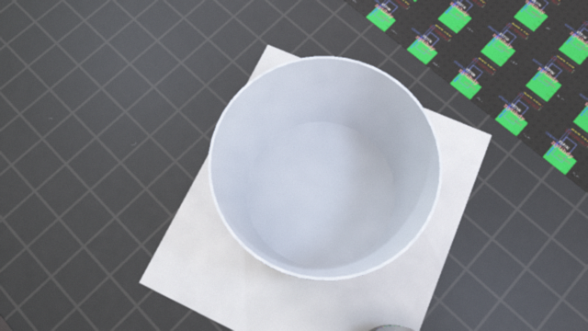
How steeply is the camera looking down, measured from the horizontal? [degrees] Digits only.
73
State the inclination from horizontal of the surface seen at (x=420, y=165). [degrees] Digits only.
83
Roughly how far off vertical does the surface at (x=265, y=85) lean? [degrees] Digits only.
3
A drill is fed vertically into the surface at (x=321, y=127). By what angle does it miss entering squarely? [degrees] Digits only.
0
